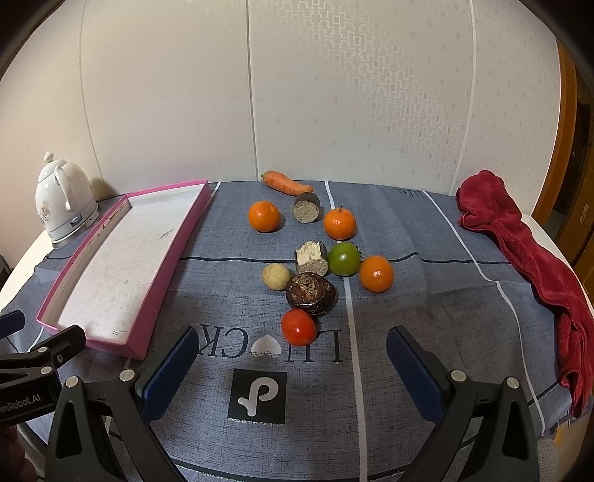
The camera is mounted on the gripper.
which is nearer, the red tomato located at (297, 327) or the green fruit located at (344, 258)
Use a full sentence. Comparing the red tomato located at (297, 327) with the green fruit located at (344, 258), the nearer to the camera is the red tomato.
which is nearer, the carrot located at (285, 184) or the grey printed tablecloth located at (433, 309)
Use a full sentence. Comparing the carrot located at (285, 184) with the grey printed tablecloth located at (433, 309), the nearer to the camera is the grey printed tablecloth.
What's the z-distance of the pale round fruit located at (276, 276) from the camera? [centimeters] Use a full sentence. From the lens, the pale round fruit located at (276, 276) is about 20.8 centimeters away.
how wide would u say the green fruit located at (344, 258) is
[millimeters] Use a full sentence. The physical width of the green fruit located at (344, 258) comes out to 33 millimeters.
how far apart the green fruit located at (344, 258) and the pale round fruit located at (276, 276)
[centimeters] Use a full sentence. A string stretched from the green fruit located at (344, 258) to the pale round fruit located at (276, 276) would measure 6.6 centimeters.
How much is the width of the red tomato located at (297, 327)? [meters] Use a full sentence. The breadth of the red tomato located at (297, 327) is about 0.027 meters.
